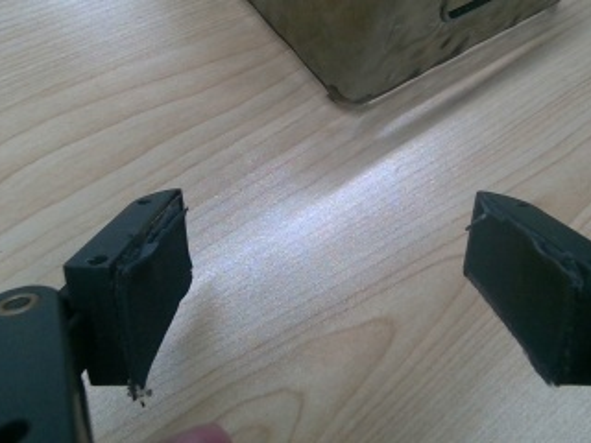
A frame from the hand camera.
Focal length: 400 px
Work out how far the spot at (290, 318) is from the camera's viewpoint. [centimetres] A rough figure will do.
Answer:
Approximately 13 centimetres.
The spot at (366, 405) closer than the spot at (392, 227)?
Answer:
Yep.
In terms of depth, which comes first from the camera: the spot at (283, 394) or the spot at (133, 35)?
Answer:
The spot at (283, 394).
If I'm looking through this camera, how far away is the spot at (172, 390)? [centimetres] A rough figure will do.
Answer:
Approximately 12 centimetres.
I want to know how far the spot at (176, 366) is from the camera. [centimetres] A rough figure will do.
Answer:
Approximately 12 centimetres.
